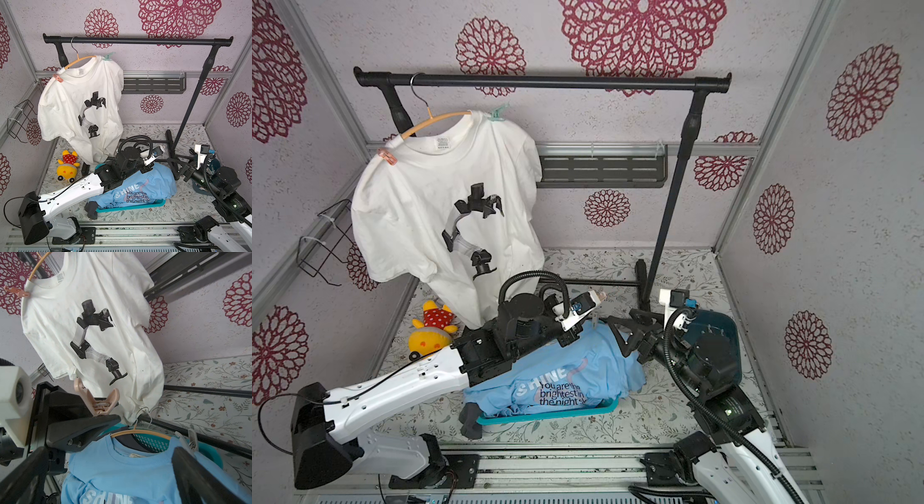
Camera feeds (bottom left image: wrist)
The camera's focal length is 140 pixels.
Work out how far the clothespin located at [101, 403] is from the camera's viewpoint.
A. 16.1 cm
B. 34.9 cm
A. 16.1 cm
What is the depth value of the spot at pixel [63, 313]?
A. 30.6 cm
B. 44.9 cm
B. 44.9 cm
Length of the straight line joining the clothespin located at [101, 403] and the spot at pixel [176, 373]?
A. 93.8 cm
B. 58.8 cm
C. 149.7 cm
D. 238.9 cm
B. 58.8 cm
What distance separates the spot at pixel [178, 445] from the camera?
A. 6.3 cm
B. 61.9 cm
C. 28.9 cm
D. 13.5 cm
C. 28.9 cm
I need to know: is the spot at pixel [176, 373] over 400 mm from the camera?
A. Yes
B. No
A. Yes
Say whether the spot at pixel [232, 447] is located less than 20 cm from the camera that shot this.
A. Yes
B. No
B. No
